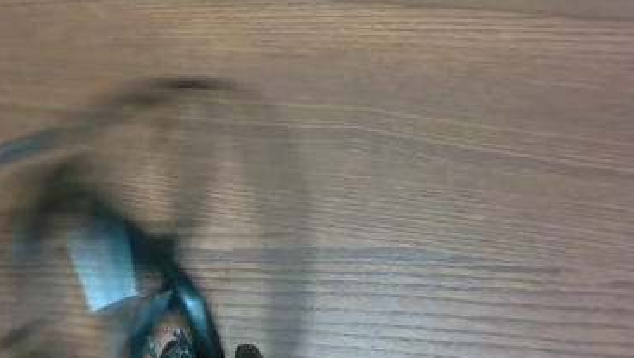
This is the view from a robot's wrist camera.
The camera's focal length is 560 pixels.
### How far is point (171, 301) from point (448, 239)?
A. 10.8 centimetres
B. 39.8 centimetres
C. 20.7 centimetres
C

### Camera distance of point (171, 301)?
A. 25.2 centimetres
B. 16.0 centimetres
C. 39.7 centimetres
C

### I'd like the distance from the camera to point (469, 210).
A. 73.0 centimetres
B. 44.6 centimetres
B

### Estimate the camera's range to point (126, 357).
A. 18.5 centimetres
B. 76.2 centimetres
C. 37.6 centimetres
C

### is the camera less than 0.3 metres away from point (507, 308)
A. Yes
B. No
B

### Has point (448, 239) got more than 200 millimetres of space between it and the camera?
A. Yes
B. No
A

